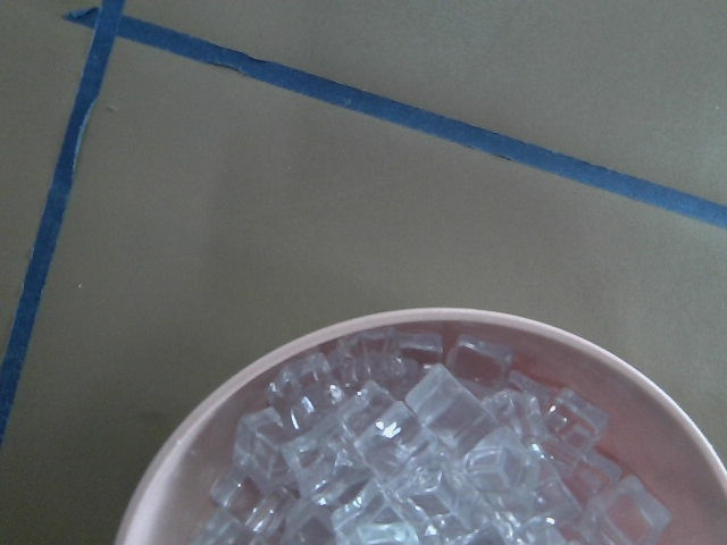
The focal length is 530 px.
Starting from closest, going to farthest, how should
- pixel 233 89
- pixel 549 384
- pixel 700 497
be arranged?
1. pixel 700 497
2. pixel 549 384
3. pixel 233 89

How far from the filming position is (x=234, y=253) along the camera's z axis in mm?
249

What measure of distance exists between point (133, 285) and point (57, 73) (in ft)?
0.339

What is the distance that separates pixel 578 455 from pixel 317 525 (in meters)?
0.104

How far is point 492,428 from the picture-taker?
189mm

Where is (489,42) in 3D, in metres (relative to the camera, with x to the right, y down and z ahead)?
(0.058, -0.106, 0.244)

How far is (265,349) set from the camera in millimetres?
252

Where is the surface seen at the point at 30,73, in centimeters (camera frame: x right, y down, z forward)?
(-15.4, -9.1, 24.1)

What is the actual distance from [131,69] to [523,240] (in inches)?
7.85

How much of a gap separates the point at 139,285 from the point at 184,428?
0.116m

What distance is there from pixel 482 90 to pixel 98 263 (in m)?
0.198

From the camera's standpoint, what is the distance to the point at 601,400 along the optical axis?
196mm

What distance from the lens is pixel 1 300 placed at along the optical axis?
0.813ft

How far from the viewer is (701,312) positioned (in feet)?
0.841

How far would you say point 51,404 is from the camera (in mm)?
252

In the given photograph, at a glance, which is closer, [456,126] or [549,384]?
[549,384]

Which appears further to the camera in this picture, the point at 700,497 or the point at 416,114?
the point at 416,114

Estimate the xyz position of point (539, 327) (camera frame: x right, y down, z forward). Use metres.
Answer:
(0.051, 0.017, 0.154)

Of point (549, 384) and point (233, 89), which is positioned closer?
point (549, 384)

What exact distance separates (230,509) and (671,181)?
0.247 metres

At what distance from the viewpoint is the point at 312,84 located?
0.800ft

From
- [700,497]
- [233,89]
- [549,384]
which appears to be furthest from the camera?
[233,89]

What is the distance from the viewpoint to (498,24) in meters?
0.244
